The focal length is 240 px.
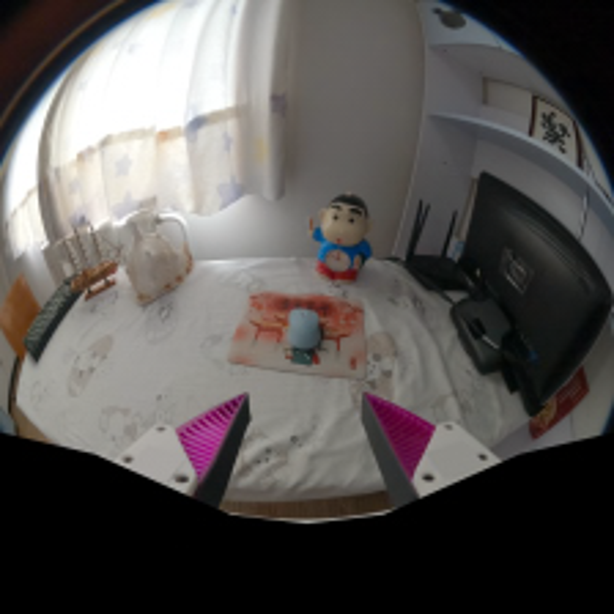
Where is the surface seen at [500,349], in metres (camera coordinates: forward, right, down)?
(0.383, 0.417, 0.094)

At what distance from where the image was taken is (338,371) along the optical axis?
16.88 inches

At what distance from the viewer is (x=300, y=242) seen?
0.904m

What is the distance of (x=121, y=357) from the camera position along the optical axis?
0.382 metres

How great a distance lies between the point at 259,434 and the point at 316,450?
0.304ft

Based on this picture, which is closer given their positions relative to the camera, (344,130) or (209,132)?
(209,132)

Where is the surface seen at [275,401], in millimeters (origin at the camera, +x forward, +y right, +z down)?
(376, -53, 159)

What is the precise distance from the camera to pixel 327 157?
0.690 metres

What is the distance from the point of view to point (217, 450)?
0.278 ft

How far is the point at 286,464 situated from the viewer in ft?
0.980

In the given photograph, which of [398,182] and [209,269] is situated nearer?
[209,269]

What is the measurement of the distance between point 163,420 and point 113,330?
280 millimetres

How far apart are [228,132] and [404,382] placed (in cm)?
78.4

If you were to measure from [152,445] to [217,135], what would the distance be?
2.321ft

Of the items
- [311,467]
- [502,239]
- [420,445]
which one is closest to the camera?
[420,445]

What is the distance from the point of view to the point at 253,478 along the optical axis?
0.906ft

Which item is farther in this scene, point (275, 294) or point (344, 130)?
point (344, 130)

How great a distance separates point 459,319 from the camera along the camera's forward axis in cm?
50.4

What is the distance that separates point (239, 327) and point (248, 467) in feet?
0.925

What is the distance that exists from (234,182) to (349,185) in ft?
1.285

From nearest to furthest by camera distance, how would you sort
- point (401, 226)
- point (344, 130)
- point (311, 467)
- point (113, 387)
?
point (311, 467)
point (113, 387)
point (344, 130)
point (401, 226)

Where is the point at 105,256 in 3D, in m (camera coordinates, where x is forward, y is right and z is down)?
(0.486, -0.579, -0.143)

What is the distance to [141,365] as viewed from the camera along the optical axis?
38.1cm
